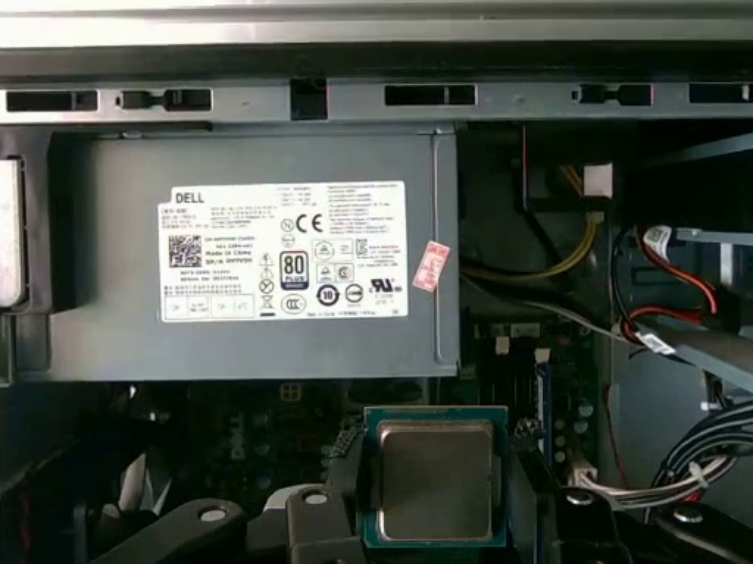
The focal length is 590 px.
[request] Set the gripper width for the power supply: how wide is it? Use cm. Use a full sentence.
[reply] The true width of the power supply is 7.7 cm.
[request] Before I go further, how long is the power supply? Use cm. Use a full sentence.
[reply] The real-world length of the power supply comes to approximately 12.2 cm.
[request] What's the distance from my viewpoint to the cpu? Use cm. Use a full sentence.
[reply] The depth of the cpu is 15.0 cm.
